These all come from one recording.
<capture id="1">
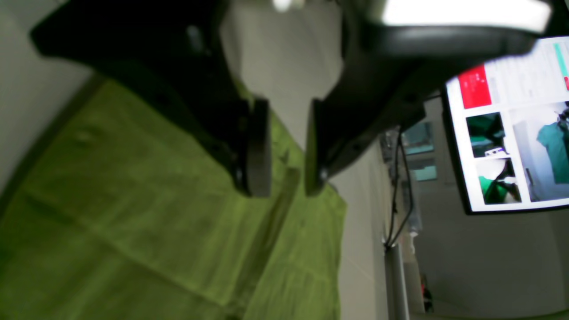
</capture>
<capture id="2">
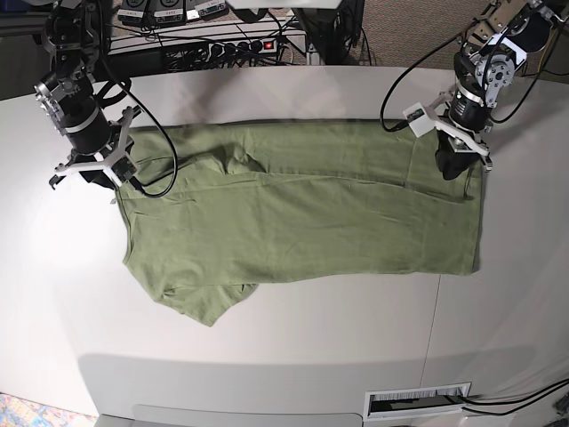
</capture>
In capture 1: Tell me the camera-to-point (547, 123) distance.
0.518 m.
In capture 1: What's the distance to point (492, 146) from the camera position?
0.558 m.
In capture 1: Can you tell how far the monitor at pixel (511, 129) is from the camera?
0.547 m.
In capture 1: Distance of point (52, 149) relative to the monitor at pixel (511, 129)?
0.765 m.
